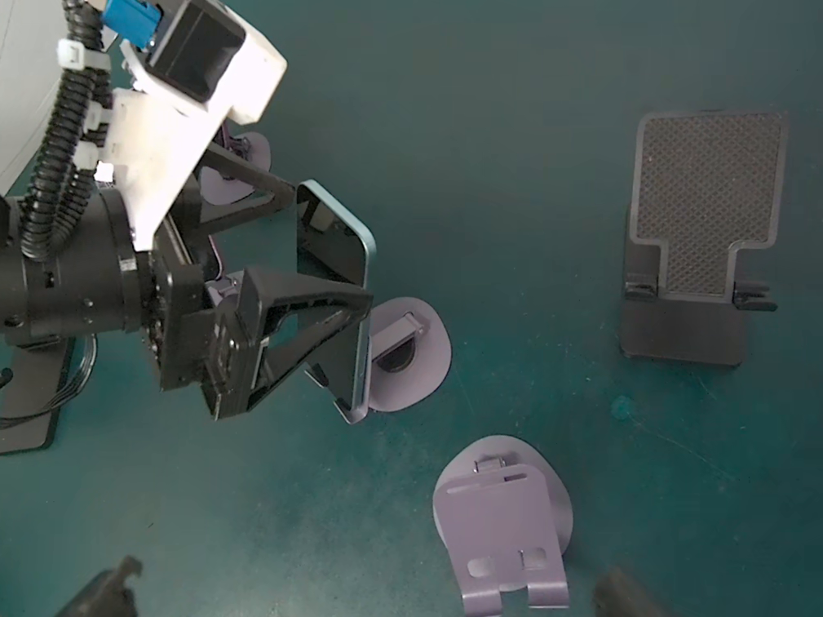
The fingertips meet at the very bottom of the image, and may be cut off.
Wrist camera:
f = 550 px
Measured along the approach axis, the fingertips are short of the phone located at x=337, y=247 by 0.229 m.
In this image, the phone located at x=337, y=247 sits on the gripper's left.
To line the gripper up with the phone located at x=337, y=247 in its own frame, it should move 0.011 m to the left and 0.036 m down.
